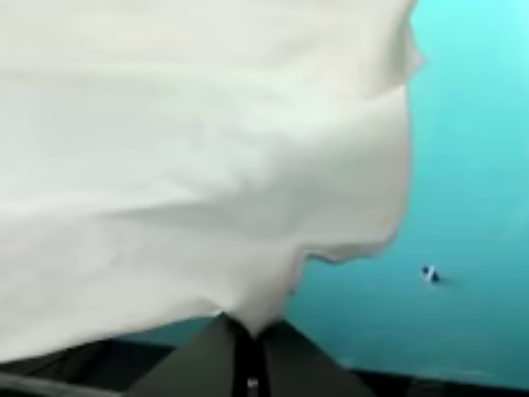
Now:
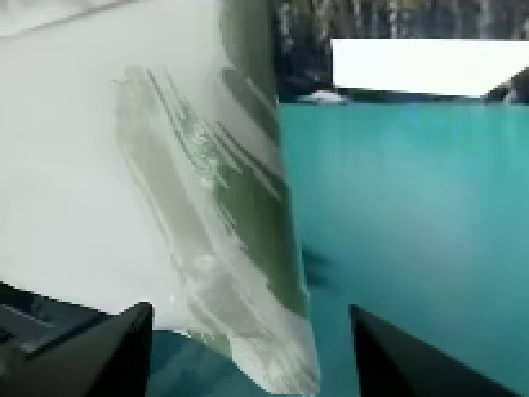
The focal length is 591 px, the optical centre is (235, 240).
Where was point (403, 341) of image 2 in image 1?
on the gripper
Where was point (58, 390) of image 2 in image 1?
on the gripper
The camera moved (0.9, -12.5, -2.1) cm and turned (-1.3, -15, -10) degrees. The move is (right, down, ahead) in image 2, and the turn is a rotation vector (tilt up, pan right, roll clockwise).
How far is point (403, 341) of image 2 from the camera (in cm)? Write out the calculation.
Match in image 1: it moves with the camera, so can't triangulate
Estimated depth ≈ 17.1 cm
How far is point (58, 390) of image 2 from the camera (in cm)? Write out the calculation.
Match in image 1: it moves with the camera, so can't triangulate
Estimated depth ≈ 13.7 cm
